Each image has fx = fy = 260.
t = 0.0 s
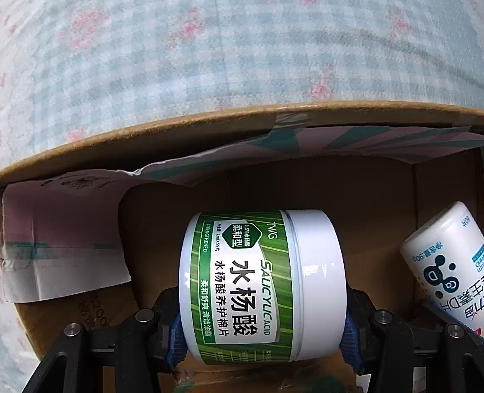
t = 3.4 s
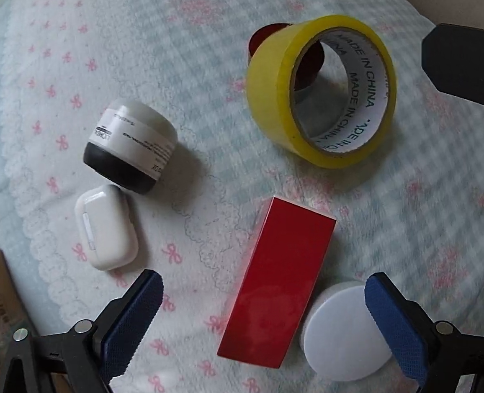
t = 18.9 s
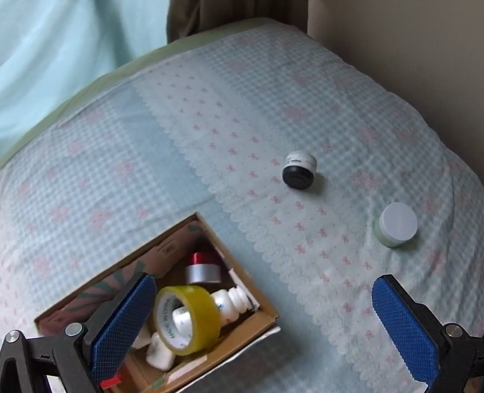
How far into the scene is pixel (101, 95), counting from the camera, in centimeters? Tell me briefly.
Maybe 55.5 centimeters.
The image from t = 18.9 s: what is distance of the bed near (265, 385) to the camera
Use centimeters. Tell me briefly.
Depth: 30.2 centimeters.
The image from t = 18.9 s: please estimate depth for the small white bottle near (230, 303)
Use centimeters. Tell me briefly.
About 32.3 centimeters from the camera.
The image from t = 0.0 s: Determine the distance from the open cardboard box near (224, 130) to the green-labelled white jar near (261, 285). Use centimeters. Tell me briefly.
Looks like 4.7 centimeters.
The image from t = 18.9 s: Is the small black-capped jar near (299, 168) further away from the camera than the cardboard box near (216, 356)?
yes
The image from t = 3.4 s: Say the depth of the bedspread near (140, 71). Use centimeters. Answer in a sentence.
The camera is 18.4 centimeters from the bedspread near (140, 71).
